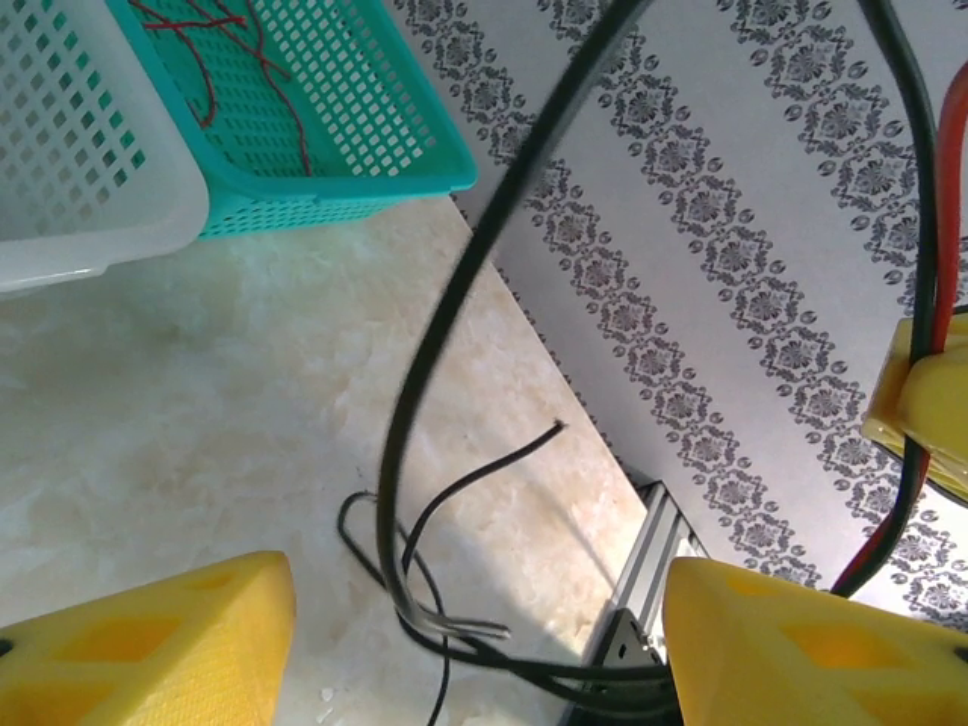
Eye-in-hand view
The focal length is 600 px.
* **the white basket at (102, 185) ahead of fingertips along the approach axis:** 20.9 centimetres
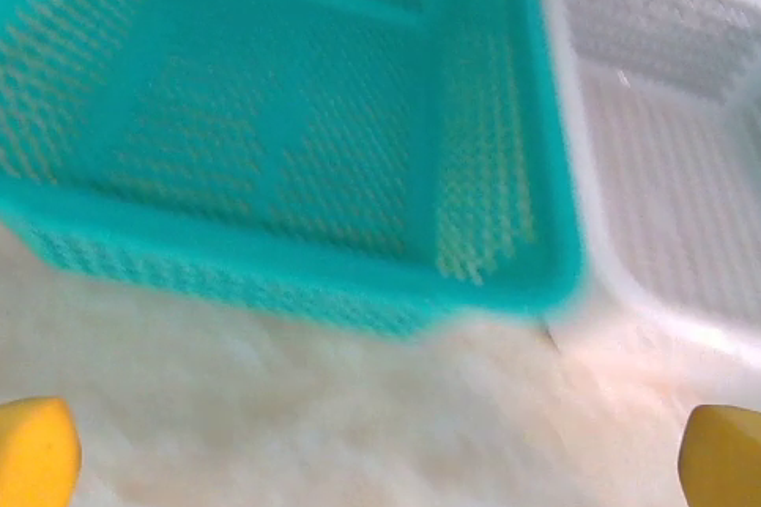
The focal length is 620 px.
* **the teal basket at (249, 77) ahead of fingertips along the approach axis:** 33.3 centimetres
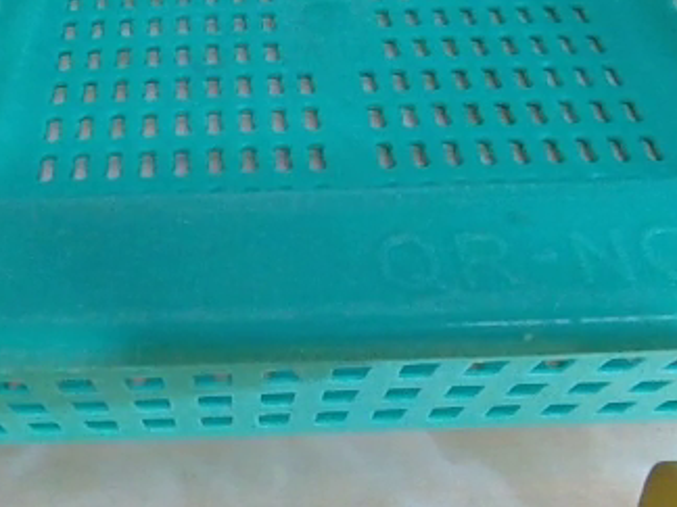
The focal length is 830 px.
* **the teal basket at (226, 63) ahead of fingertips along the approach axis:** 16.9 centimetres
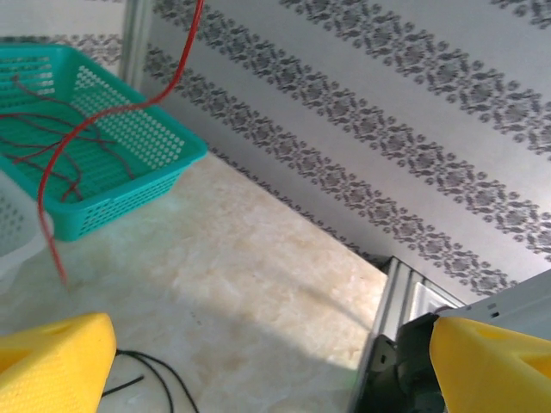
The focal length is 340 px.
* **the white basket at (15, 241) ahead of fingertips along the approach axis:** 23.0 centimetres
